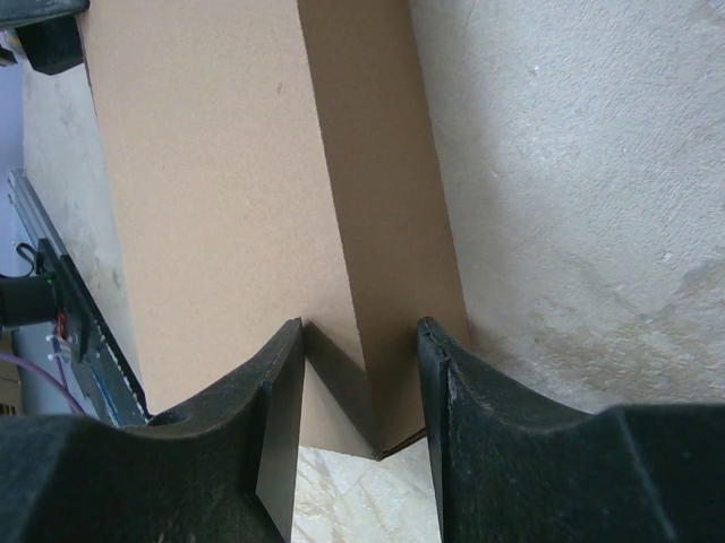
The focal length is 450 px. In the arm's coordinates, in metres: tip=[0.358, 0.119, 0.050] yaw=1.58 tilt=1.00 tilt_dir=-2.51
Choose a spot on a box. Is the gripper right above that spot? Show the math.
Box: at (273, 163)
Where the gripper would land: (366, 324)
Offset right in the picture ~ -0.025 m
Offset up in the picture ~ 0.053 m
Picture right, in the arm's axes = (cos(yaw), sin(yaw)) = (cos(1.58), sin(1.58)) = (-0.009, 1.000)
Picture up, in the arm's axes = (-sin(yaw), cos(yaw)) = (-1.000, -0.009)
Move = offset right * picture right + offset up * picture up = -0.025 * (-0.009, 1.000) + 0.053 * (-1.000, -0.009) = (-0.053, -0.025) m
Goal = tip + move = (0.358, 0.119) + (-0.053, -0.025) = (0.305, 0.094) m
Length of the move = sqrt((-0.053)**2 + (-0.025)**2) = 0.059 m
Lined up (within 0.02 m)? 0.059 >= 0.02, so no
